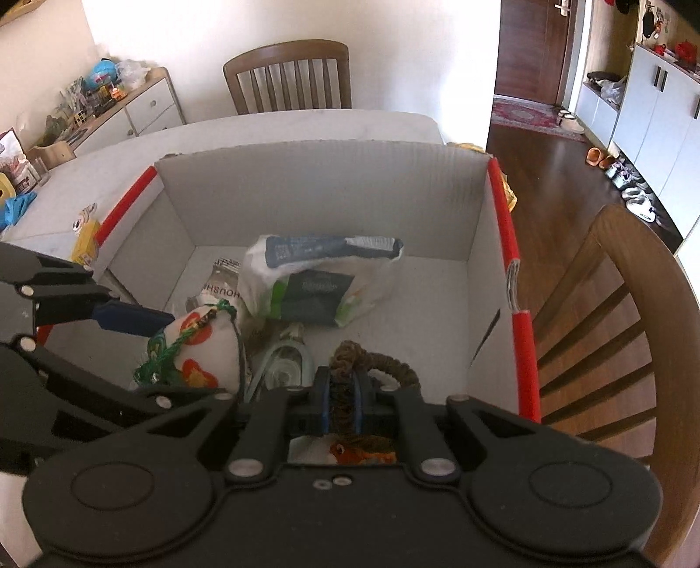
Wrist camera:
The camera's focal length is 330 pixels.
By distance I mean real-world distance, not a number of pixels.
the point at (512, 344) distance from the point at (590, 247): 35.0 cm
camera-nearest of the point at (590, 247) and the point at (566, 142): The point at (590, 247)
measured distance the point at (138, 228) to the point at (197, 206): 6.2 cm
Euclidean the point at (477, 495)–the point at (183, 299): 29.4 cm
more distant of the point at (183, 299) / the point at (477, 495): The point at (183, 299)
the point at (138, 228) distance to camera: 23.2 cm
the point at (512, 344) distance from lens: 12.4 cm
